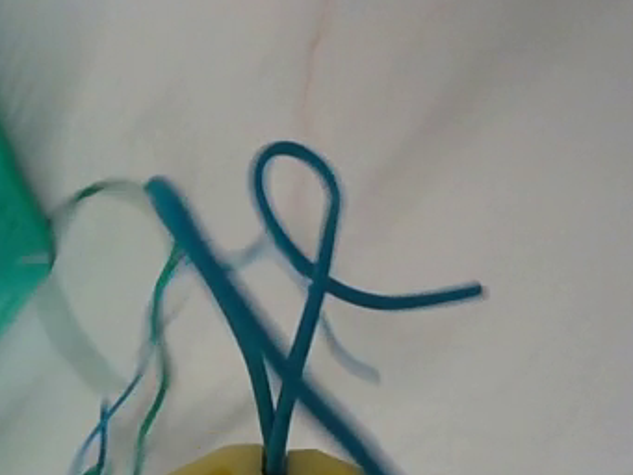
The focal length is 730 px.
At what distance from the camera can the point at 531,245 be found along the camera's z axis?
19.5cm

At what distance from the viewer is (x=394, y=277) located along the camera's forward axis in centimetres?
22.2

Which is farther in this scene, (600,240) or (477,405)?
(477,405)

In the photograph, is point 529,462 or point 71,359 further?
point 71,359

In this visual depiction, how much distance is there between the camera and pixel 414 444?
22.7 centimetres

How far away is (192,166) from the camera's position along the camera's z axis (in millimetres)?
269

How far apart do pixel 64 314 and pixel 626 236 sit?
0.821 feet

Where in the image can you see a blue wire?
(219,273)

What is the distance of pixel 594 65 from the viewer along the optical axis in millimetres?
179

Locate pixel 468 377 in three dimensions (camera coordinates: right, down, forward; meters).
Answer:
(0.043, 0.040, 0.212)

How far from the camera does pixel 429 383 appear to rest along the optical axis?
0.723 feet

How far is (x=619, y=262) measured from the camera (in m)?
0.182

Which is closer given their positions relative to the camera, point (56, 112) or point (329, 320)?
point (329, 320)

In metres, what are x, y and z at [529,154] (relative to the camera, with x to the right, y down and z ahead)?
(0.055, -0.021, 0.192)

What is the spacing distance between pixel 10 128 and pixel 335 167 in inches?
7.57

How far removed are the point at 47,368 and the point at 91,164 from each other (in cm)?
11.2

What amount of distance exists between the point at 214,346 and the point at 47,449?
5.78 inches

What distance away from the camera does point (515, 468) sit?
8.17 inches
